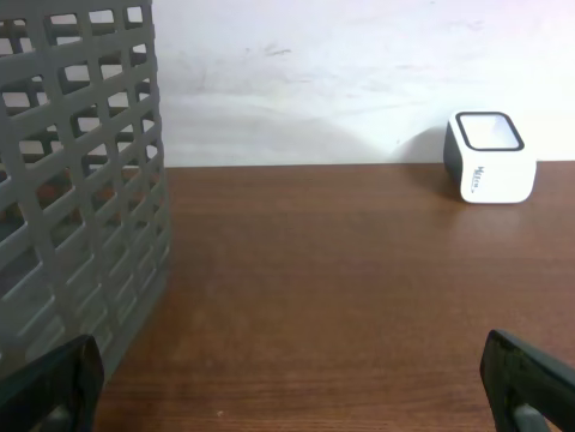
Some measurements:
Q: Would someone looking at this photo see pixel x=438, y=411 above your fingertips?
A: no
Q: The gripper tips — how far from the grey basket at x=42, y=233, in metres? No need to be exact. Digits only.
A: 0.15
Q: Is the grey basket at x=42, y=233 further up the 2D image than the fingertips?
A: yes
